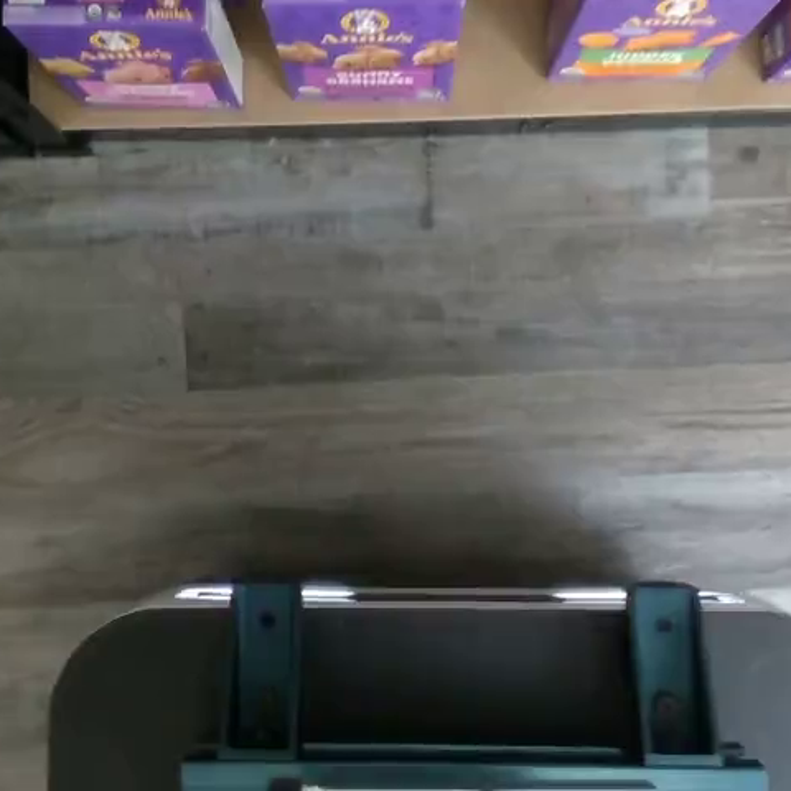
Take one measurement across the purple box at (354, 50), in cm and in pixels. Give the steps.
Actual size: about 13.7 cm
Edge pixels: (277, 50), (457, 50)
Size in pixels = 457 - 277 = 180 px
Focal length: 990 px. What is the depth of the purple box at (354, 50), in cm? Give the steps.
Distance = focal length * actual size / size in pixels = 990 * 13.7 / 180 = 75.3 cm
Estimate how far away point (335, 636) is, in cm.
60.4
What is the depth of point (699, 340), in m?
0.938
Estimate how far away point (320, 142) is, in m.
0.948
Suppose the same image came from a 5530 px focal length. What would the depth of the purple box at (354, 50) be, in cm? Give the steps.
Distance = focal length * actual size / size in pixels = 5530 * 13.7 / 180 = 420.9 cm
